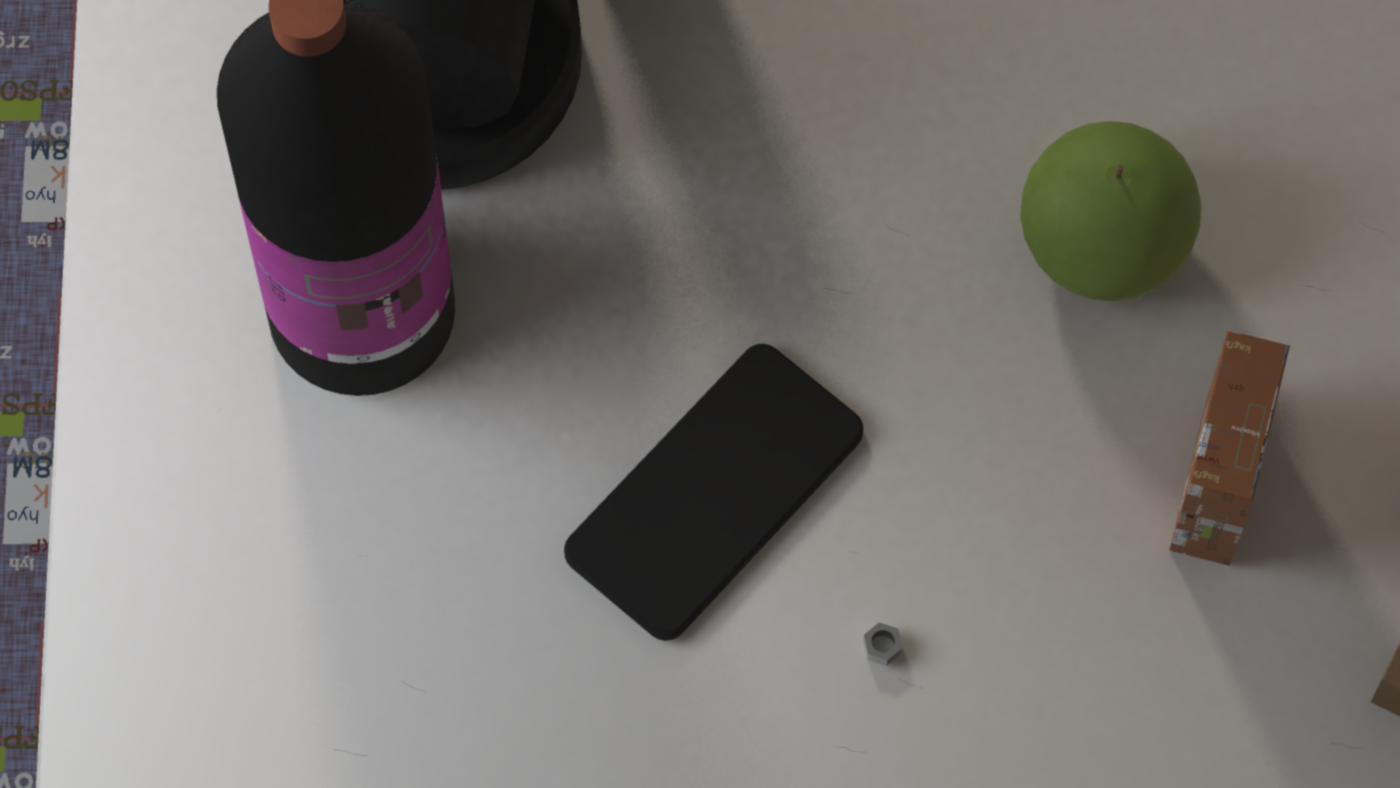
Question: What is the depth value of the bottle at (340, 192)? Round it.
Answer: 6 feet.

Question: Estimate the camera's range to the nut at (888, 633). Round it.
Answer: 6 feet.

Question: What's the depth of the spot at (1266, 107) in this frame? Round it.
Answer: 7 feet.

